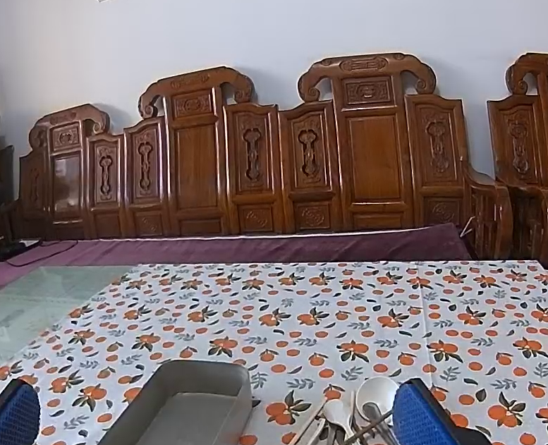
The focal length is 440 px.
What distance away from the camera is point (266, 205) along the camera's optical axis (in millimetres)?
1696

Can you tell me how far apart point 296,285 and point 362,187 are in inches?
31.80

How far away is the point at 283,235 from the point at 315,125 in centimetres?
44.0

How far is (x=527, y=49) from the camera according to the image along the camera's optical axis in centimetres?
139.7

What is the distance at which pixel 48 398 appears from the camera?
0.544 m

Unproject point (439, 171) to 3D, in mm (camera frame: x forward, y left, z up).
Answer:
(1513, -608, 196)

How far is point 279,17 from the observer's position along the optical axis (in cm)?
162.5

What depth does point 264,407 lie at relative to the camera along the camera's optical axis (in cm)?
51.5

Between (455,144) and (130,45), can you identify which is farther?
(130,45)

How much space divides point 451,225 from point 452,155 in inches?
10.04

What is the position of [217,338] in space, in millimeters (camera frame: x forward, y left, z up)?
(700, 92, -193)

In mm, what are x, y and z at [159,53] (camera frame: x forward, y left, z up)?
(1788, 489, 761)

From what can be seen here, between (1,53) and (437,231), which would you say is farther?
(1,53)

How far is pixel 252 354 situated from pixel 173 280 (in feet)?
1.318

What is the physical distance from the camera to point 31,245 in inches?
75.88

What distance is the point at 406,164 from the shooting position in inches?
60.90

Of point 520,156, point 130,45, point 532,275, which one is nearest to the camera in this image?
point 532,275

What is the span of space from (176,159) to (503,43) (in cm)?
143.3

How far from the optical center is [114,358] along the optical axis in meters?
0.657

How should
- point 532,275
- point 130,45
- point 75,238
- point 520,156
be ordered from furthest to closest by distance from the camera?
point 75,238 > point 130,45 > point 520,156 > point 532,275

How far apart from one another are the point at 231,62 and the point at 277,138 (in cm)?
38.8

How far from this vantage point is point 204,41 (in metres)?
1.725

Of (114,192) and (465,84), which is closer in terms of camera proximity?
(465,84)
